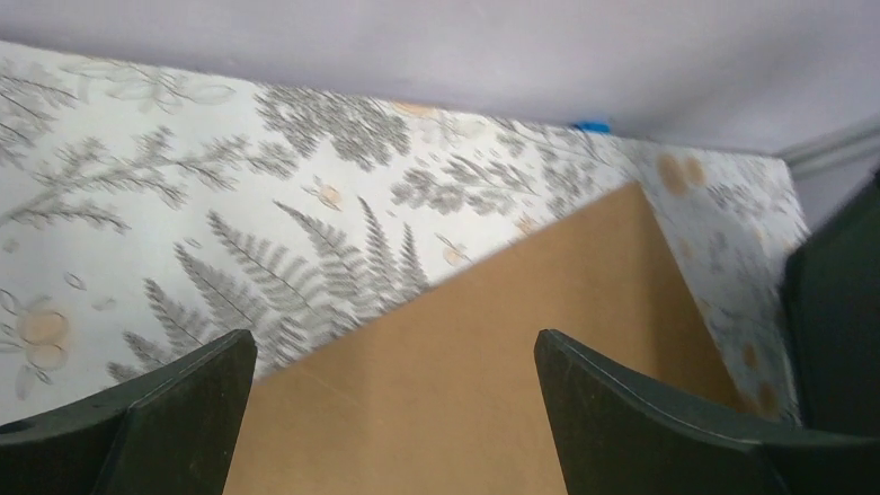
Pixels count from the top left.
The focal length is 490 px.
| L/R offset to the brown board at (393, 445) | 0.3 centimetres left |
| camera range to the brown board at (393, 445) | 21.7 centimetres |
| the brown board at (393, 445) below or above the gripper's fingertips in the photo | below |
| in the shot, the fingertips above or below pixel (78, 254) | below |
